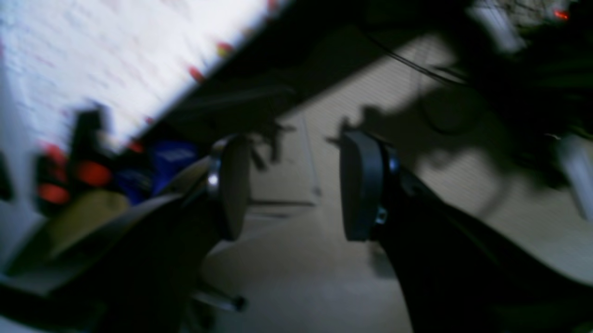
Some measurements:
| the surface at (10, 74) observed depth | 15 inches |
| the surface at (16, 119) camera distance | 16 inches |
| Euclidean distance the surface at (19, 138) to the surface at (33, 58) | 7 inches |
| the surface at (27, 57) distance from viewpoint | 13 inches |
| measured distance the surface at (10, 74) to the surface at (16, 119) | 3 inches |
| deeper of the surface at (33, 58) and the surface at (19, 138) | the surface at (19, 138) |
